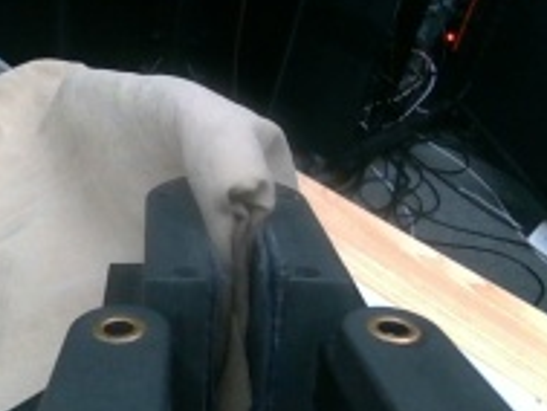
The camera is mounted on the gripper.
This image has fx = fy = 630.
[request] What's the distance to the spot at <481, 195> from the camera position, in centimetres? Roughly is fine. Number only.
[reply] 178
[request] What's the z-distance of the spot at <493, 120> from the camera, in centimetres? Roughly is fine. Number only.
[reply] 177
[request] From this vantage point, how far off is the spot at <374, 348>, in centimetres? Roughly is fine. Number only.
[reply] 7
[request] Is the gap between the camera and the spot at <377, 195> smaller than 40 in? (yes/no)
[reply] no
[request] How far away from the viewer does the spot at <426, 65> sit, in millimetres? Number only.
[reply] 1770
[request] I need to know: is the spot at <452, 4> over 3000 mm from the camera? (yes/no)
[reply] no
